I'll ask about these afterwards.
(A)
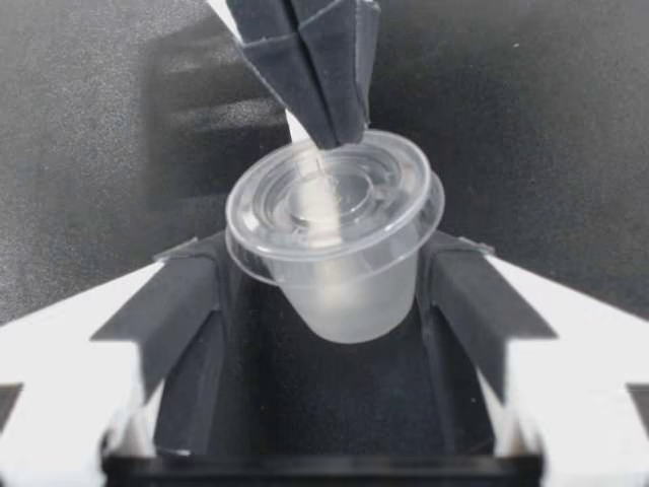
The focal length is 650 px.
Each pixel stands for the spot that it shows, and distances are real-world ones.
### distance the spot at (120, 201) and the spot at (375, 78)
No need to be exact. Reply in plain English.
In the real scene, the spot at (120, 201) and the spot at (375, 78) are separated by 8 centimetres, point to point.

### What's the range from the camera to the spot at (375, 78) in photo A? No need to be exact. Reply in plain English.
The spot at (375, 78) in photo A sits 18 centimetres from the camera.

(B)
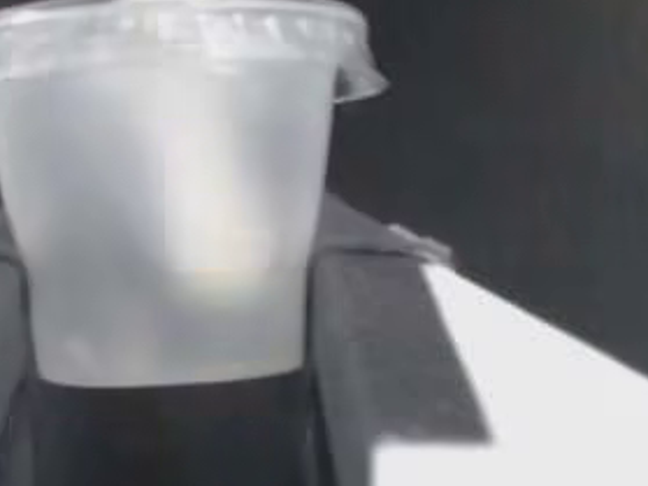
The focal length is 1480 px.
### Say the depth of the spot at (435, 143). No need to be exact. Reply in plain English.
The spot at (435, 143) appears at a camera distance of 18 centimetres.

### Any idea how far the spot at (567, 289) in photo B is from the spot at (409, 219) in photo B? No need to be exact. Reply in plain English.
The distance separating the spot at (567, 289) in photo B and the spot at (409, 219) in photo B is roughly 2 centimetres.

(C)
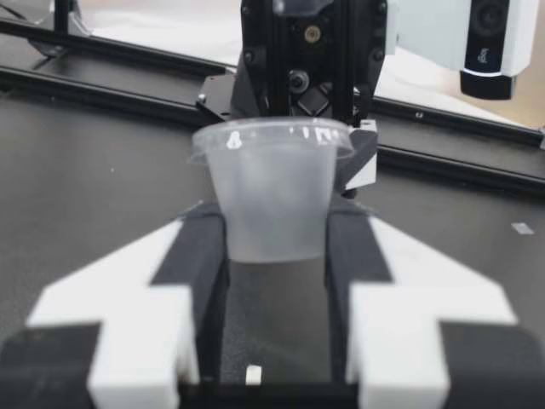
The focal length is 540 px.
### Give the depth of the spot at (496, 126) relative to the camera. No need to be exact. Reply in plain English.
The distance between the lens and the spot at (496, 126) is 76 centimetres.

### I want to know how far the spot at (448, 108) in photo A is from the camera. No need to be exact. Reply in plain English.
The z-distance from the camera to the spot at (448, 108) in photo A is 17 centimetres.

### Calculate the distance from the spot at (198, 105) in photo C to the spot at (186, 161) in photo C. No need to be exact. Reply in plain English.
The segment joining the spot at (198, 105) in photo C and the spot at (186, 161) in photo C has a length of 10 centimetres.

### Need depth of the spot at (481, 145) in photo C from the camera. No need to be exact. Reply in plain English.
The z-distance from the camera to the spot at (481, 145) in photo C is 74 centimetres.

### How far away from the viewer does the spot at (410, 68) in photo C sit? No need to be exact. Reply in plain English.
In camera coordinates, the spot at (410, 68) in photo C has a depth of 89 centimetres.

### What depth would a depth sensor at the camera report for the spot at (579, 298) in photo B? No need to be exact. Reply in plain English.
The distance between the lens and the spot at (579, 298) in photo B is 17 centimetres.

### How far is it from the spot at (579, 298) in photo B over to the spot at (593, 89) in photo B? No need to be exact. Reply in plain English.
The Euclidean distance from the spot at (579, 298) in photo B to the spot at (593, 89) in photo B measures 3 centimetres.

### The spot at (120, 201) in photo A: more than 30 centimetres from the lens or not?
no

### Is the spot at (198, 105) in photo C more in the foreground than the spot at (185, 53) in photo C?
yes

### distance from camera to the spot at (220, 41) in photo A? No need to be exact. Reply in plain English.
The scene depth at the spot at (220, 41) in photo A is 19 centimetres.

